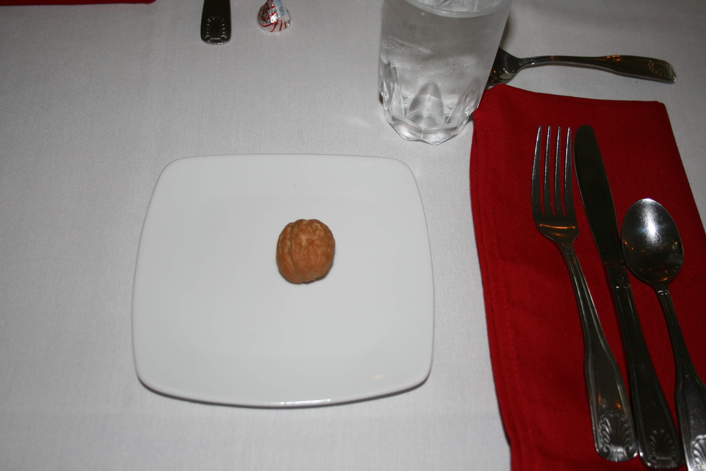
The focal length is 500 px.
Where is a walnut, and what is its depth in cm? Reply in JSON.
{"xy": [305, 251], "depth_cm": 24.2}
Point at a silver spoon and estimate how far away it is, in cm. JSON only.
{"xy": [604, 63], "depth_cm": 36.0}
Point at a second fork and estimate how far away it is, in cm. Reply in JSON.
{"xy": [594, 337], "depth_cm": 23.9}
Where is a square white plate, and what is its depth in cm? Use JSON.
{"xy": [270, 316], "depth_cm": 24.6}
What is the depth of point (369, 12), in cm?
38.5
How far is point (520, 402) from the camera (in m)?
0.23
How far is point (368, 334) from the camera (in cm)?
24.2
